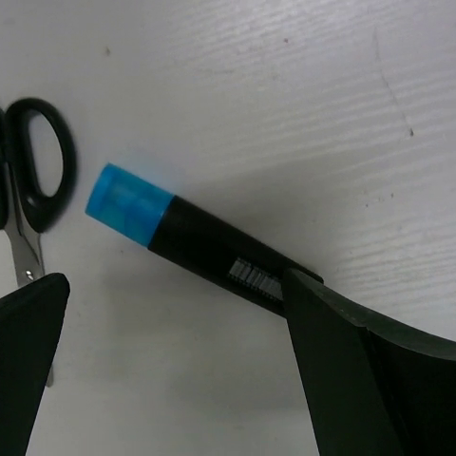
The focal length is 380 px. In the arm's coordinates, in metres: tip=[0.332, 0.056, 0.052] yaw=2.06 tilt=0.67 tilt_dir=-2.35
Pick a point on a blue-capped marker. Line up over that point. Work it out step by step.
Blue-capped marker: pixel (142, 211)
Where the gripper would land: (182, 268)
Error right in the picture ≈ -0.016 m
Error up in the picture ≈ 0.025 m
Picture right, in the arm's axes = (cos(yaw), sin(yaw)) = (cos(2.06), sin(2.06)) = (-0.470, 0.883)
Picture up, in the arm's axes = (-sin(yaw), cos(yaw)) = (-0.883, -0.470)
Move = error right * picture right + error up * picture up = -0.016 * (-0.470, 0.883) + 0.025 * (-0.883, -0.470) = (-0.015, -0.026) m
Target = tip + move = (0.332, 0.056) + (-0.015, -0.026) = (0.317, 0.030) m
Distance to move = sqrt((-0.015)^2 + (-0.026)^2) = 0.030 m
Lined up before moving (within 0.02 m)? 0.030 >= 0.02, so no
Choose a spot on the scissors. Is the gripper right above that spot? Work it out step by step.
Scissors: pixel (17, 208)
Where the gripper would land: (182, 268)
Error right in the picture ≈ -0.084 m
Error up in the picture ≈ 0.022 m
Picture right, in the arm's axes = (cos(yaw), sin(yaw)) = (cos(2.06), sin(2.06)) = (-0.470, 0.883)
Picture up, in the arm's axes = (-sin(yaw), cos(yaw)) = (-0.883, -0.470)
Move = error right * picture right + error up * picture up = -0.084 * (-0.470, 0.883) + 0.022 * (-0.883, -0.470) = (0.020, -0.085) m
Target = tip + move = (0.332, 0.056) + (0.020, -0.085) = (0.352, -0.029) m
Distance to move = sqrt(0.020^2 + (-0.085)^2) = 0.087 m
Lined up (within 0.02 m)? 0.087 >= 0.02, so no
